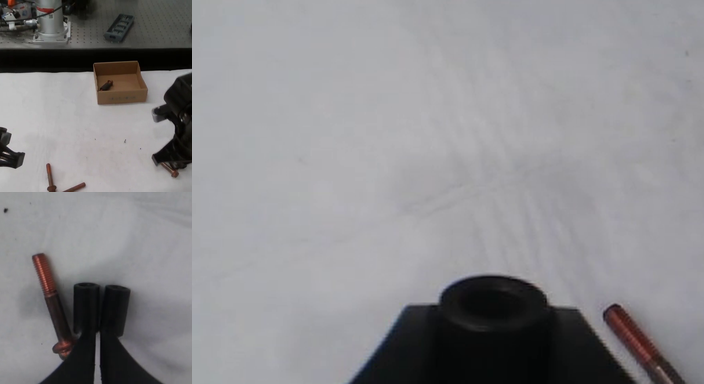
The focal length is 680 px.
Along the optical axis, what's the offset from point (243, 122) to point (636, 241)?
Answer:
-45 millimeters.
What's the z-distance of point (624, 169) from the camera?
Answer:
310 millimeters.
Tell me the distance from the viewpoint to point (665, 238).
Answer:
294 millimeters.
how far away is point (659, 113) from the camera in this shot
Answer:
322 millimeters.
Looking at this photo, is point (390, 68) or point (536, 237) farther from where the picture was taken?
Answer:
Point (390, 68).
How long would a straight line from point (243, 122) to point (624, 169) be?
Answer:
184 millimeters.
